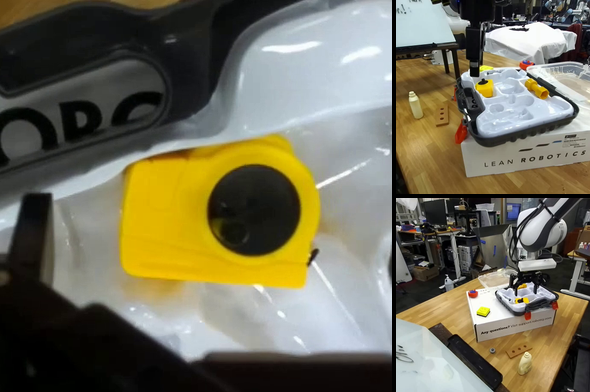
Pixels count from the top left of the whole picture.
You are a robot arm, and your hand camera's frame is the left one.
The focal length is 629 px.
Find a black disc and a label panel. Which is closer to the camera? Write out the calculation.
Black disc: at (221, 213), depth ≈ 20.9 cm
Label panel: at (22, 132), depth ≈ 24.5 cm
Compare the depths: 20.9 < 24.5
Closer to the camera: black disc
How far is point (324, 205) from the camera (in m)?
0.227
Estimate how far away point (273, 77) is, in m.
0.190
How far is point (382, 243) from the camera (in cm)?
20.7
